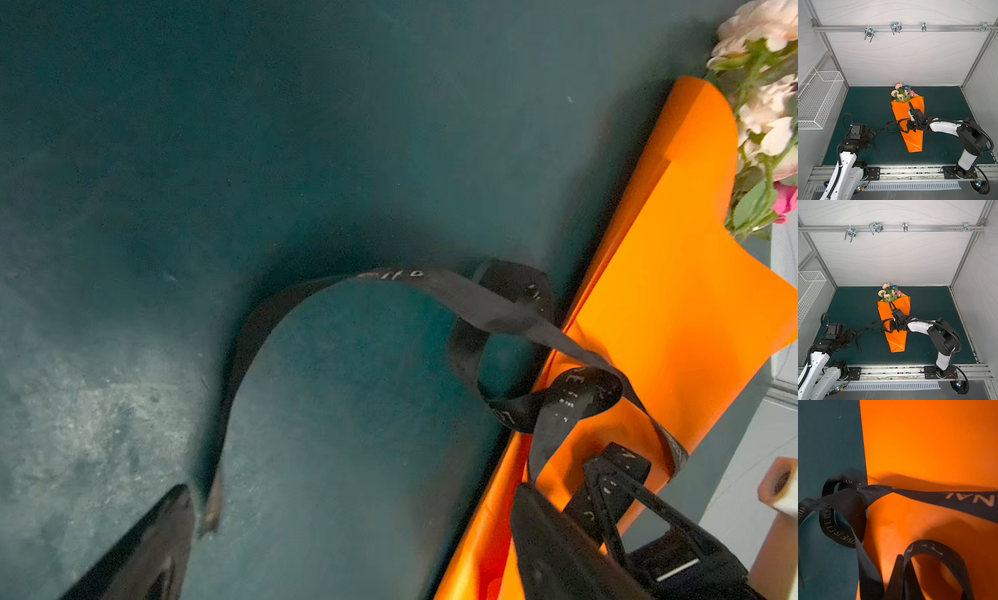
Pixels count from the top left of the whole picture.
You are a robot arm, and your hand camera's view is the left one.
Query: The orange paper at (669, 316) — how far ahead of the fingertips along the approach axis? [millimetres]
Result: Close to 189 mm.
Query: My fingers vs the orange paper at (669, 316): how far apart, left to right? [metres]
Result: 0.25 m right.
